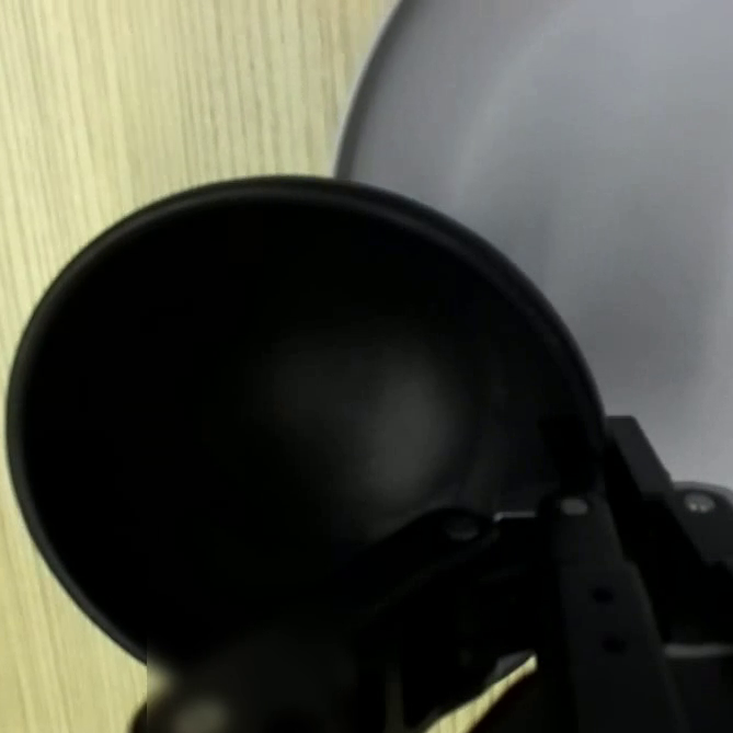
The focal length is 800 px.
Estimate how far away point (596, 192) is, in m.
0.23
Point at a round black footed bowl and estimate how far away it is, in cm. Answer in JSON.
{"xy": [299, 379], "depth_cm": 20.4}
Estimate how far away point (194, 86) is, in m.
0.25
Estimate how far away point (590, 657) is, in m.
0.08
